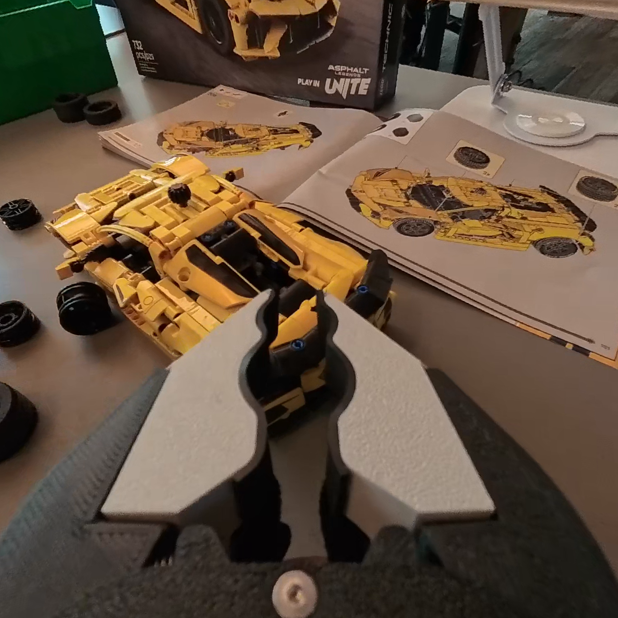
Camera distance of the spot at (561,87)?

2141 millimetres

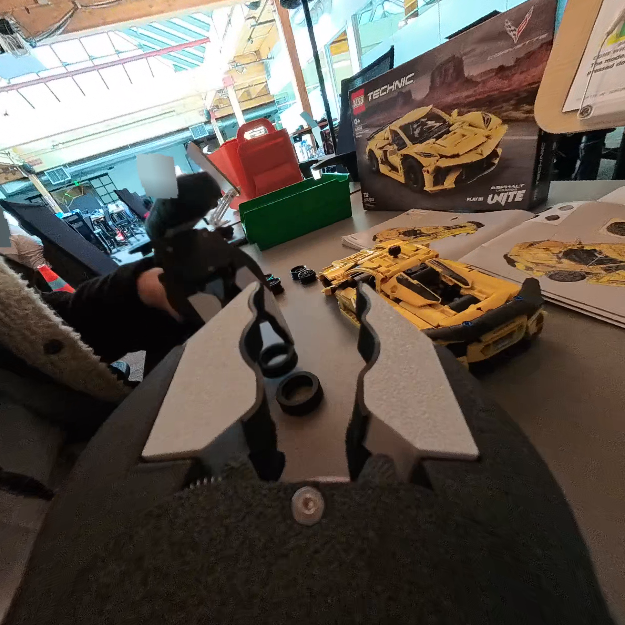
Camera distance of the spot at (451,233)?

444 millimetres

